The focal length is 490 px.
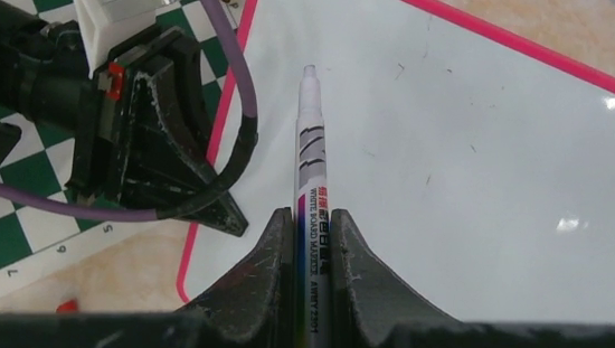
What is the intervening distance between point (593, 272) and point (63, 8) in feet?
1.469

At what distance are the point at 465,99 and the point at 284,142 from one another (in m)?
0.099

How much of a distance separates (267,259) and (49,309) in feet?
1.140

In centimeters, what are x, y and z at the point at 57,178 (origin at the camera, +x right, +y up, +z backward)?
(-19.9, -0.3, -39.4)

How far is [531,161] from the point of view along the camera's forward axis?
0.241 metres

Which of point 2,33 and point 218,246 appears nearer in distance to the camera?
point 2,33

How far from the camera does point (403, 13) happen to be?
0.214m

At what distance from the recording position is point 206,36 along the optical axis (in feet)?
1.401

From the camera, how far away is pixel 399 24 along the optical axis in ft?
0.710

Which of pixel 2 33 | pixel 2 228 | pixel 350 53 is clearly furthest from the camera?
pixel 2 228

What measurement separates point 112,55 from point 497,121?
196 millimetres

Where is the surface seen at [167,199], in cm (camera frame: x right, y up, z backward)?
(-8.1, -1.4, -28.4)

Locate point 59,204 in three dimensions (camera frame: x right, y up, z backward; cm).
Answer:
(-12.8, -1.5, -25.7)

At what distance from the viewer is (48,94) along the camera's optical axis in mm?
265

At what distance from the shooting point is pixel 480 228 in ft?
0.899

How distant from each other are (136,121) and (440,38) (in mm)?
163

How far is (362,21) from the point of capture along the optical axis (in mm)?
220

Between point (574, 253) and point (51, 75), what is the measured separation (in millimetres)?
305

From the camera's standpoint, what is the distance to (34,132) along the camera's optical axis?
1.303ft

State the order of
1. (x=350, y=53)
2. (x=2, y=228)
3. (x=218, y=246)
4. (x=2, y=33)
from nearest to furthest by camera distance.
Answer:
(x=350, y=53), (x=2, y=33), (x=218, y=246), (x=2, y=228)

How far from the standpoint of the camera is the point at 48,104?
26.8 centimetres

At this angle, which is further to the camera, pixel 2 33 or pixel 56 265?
pixel 56 265
